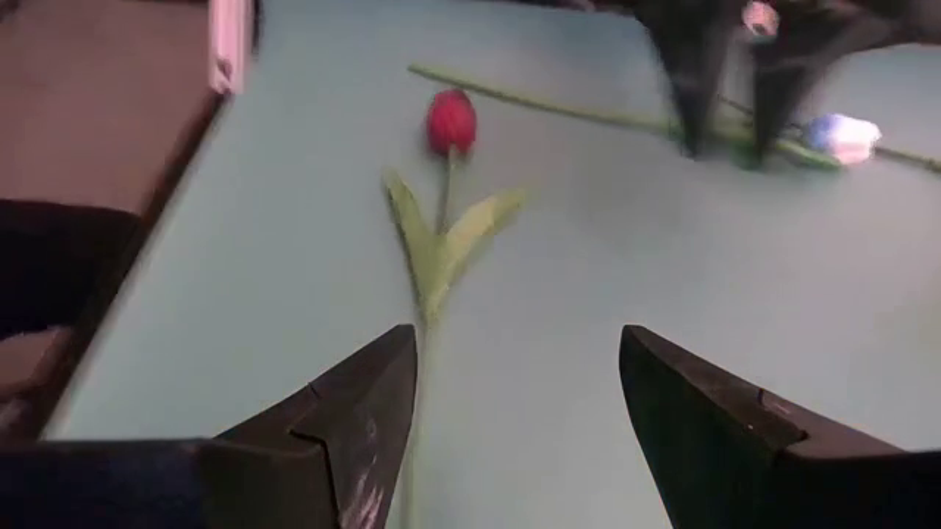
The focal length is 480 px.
[INFO] the long leaf @ (419, 240) horizontal side vs hand: left
[INFO] remaining TCP advance to the long leaf @ (419, 240) (centimetres): 16
